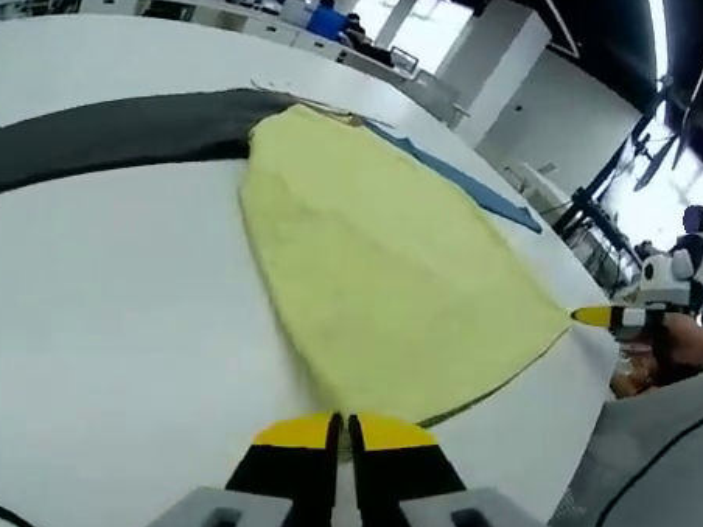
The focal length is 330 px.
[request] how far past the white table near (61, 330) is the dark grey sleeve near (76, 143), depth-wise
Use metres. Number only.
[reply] 0.069
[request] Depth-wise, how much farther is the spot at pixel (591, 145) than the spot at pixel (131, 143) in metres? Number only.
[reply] 3.415
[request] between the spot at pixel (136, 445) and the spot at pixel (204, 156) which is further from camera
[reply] spot at pixel (204, 156)
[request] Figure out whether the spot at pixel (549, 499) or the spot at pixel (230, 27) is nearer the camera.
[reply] spot at pixel (549, 499)
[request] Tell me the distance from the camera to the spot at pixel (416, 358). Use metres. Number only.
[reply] 0.186
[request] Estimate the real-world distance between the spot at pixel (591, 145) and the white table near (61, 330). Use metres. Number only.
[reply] 5.360
